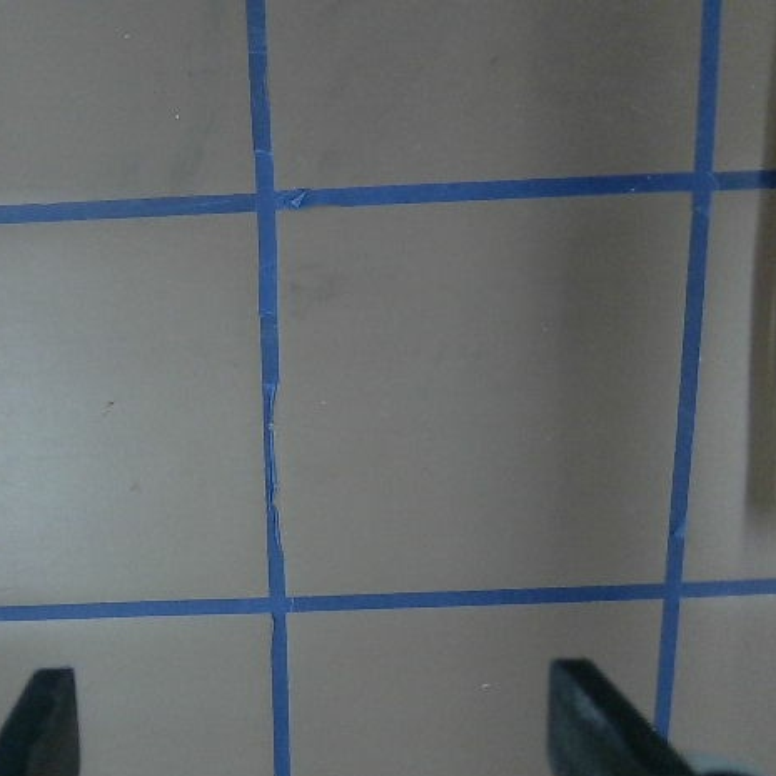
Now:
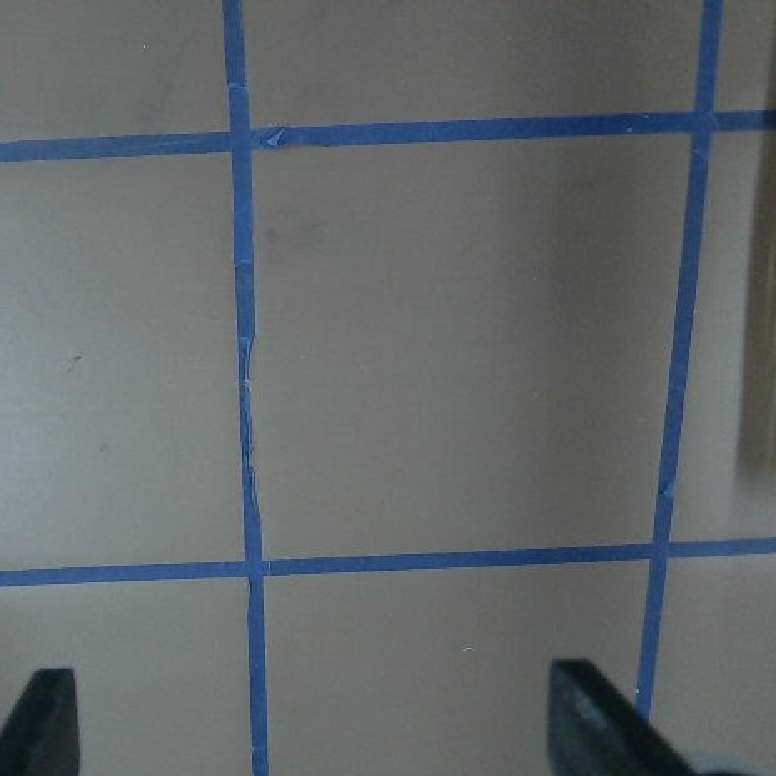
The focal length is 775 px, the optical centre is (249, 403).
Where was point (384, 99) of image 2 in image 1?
[400, 162]
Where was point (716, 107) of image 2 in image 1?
[715, 168]
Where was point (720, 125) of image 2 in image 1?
[719, 185]
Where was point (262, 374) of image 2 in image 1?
[286, 419]
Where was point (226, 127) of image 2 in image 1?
[252, 189]
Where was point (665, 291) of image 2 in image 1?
[671, 340]
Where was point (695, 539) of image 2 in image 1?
[707, 580]
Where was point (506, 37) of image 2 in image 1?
[514, 105]
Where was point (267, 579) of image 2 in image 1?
[290, 616]
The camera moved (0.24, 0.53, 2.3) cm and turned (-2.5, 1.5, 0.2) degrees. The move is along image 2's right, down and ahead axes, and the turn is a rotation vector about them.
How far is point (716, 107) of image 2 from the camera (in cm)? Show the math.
Match in image 1: (715, 168)
Lens distortion: small
Without the rotation = (715, 168) rotated by (2.5, -1.5, -0.2) degrees = (693, 133)
Shift in y = 133 - 107 = 26 px
Pixels from centre = 133 - 403 = -270 px
Depth = (focal length · move down - pixels from centre · move ahead) / shift = (775 · 0.53 - (-270) · 2.3) / 26 = (410.75 - (-621)) / 26 = 1031.75 / 26 = 39.7 cm
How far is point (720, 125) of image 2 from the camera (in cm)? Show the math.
Match in image 1: (719, 185)
Lens distortion: small
Without the rotation = (719, 185) rotated by (2.5, -1.5, -0.2) degrees = (697, 150)
Shift in y = 150 - 125 = 25 px
Pixels from centre = 150 - 403 = -253 px
Depth = (focal length · move down - pixels from centre · move ahead) / shift = (775 · 0.53 - (-253) · 2.3) / 25 = (410.75 - (-581.9)) / 25 = 992.65 / 25 = 39.7 cm
